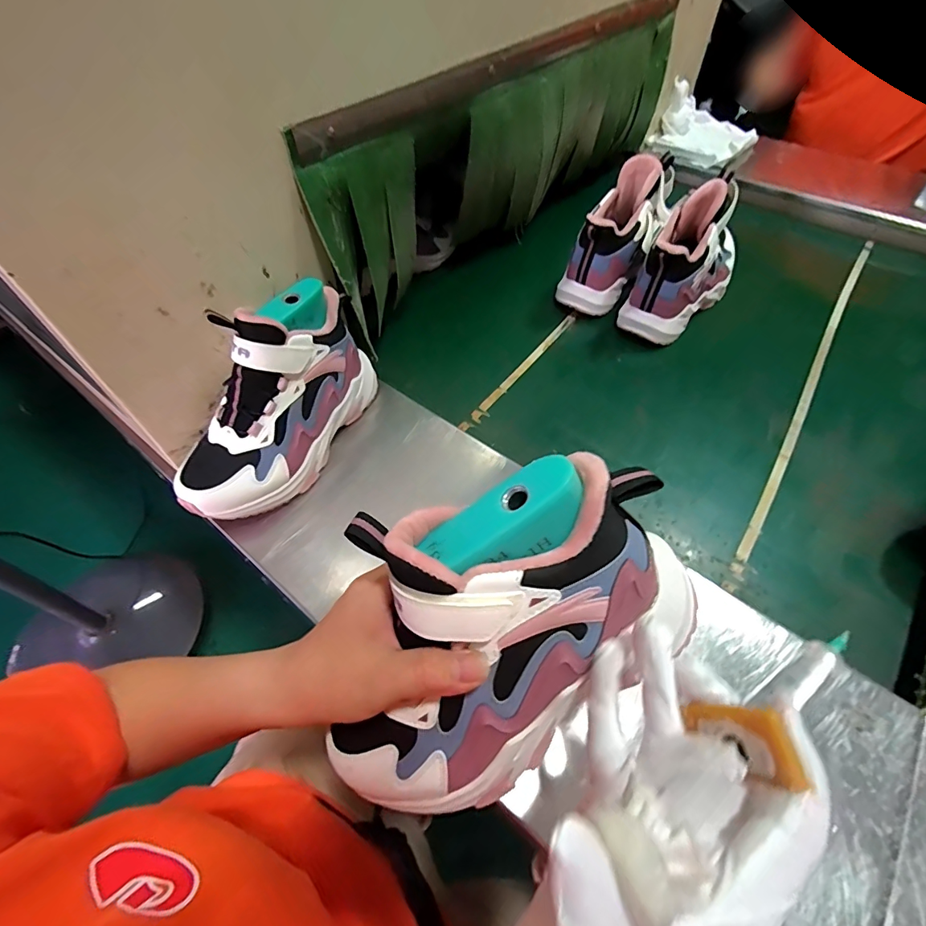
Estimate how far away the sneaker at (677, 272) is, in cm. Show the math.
Edge pixels: (735, 181), (649, 342)
Real size across the view ≈ 24.4 cm
Apparent size = √((735 − 649)² + (342 − 181)²) = 183 px
Focal length ≈ 460 px
Distance from the camera = focal length × real size ÷ apparent size = 460 × 24.4 ÷ 183 = 61.3 cm
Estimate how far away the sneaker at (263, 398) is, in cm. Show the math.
Edge pixels: (277, 294), (277, 507)
Real size across the view ≈ 20.3 cm
Apparent size = 507 − 294 = 213 px
Distance from the camera = focal length × real size ÷ apparent size = 460 × 20.3 ÷ 213 = 43.8 cm
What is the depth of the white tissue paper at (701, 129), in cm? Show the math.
Edge pixels: (674, 80), (756, 141)
Real size across the view ≈ 20.1 cm
Apparent size = √((756 − 674)² + (141 − 80)²) = 102 px
Distance from the camera = focal length × real size ÷ apparent size = 460 × 20.1 ÷ 102 = 90.6 cm
